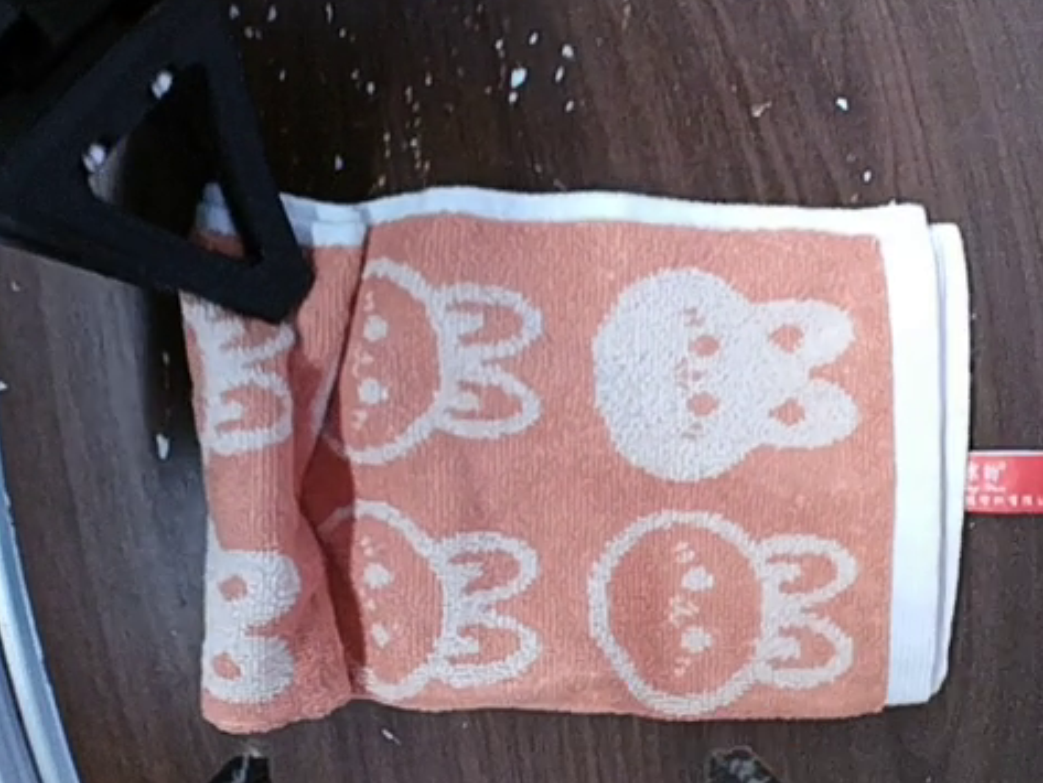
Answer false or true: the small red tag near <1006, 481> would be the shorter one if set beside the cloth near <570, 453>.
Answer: true
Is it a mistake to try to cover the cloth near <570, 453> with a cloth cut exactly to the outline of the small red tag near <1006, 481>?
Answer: yes
